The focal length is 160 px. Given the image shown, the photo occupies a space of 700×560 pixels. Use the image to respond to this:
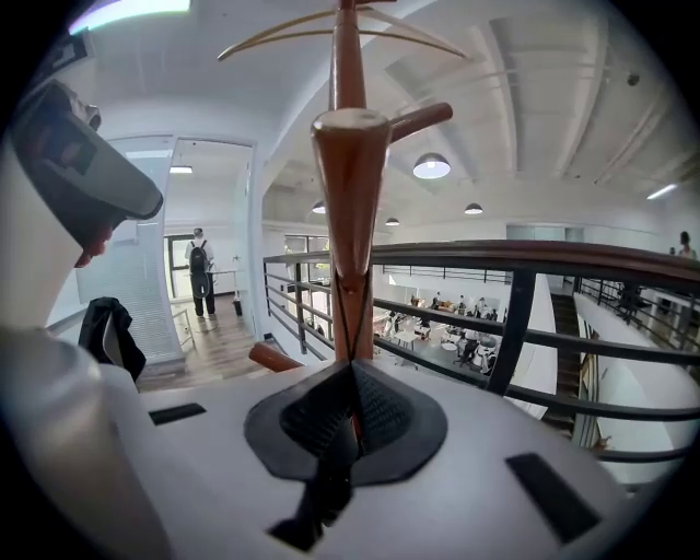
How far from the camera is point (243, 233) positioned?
5.720 feet

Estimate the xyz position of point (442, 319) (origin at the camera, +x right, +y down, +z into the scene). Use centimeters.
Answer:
(28.0, 13.0, 46.9)

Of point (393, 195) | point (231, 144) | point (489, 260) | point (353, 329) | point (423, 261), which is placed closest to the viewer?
point (353, 329)

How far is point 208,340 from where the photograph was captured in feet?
5.418

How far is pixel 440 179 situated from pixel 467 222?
166.2cm

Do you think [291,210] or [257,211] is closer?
[257,211]

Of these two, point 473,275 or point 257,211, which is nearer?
point 257,211

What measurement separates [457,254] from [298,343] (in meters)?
1.603

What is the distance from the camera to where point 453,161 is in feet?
10.898

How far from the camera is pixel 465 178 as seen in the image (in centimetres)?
394.3

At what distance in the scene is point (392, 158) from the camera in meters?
3.477

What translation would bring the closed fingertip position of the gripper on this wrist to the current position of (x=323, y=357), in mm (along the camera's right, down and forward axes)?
(-210, 537, 1045)

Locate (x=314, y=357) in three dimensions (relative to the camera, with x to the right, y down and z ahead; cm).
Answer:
(-32.5, 67.8, 131.8)

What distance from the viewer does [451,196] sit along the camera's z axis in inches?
184.74

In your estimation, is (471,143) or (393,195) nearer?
(471,143)

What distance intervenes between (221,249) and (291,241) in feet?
7.625

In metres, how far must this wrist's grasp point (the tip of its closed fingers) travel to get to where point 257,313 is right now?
1.977

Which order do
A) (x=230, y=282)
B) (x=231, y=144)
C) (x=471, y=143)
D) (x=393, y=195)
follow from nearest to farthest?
1. (x=231, y=144)
2. (x=471, y=143)
3. (x=230, y=282)
4. (x=393, y=195)

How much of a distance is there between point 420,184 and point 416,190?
1.527 feet

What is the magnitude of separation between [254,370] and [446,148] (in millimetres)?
5123

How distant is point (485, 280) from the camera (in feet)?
14.228

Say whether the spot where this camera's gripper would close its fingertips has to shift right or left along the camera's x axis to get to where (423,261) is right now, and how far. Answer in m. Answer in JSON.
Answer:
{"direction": "right", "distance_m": 0.233}

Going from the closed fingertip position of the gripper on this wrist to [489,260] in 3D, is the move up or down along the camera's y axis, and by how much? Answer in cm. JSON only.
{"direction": "up", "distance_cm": 9.7}

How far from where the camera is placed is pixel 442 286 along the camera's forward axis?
539.4 centimetres

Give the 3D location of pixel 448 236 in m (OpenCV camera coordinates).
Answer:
(3.340, -1.428, 5.158)

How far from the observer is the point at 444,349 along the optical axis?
4473 millimetres

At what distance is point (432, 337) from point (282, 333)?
4.975 metres
